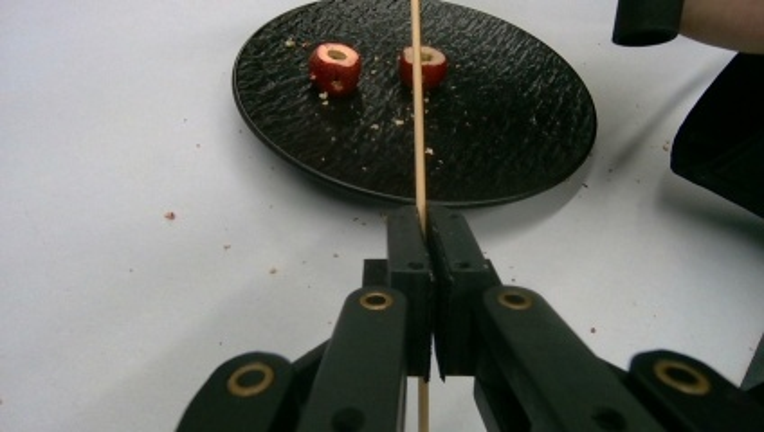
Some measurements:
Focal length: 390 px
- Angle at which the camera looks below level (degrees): 51 deg
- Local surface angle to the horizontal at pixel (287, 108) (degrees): 16 deg
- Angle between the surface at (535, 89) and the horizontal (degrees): 17 deg
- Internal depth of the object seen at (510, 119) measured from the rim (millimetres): 14 mm
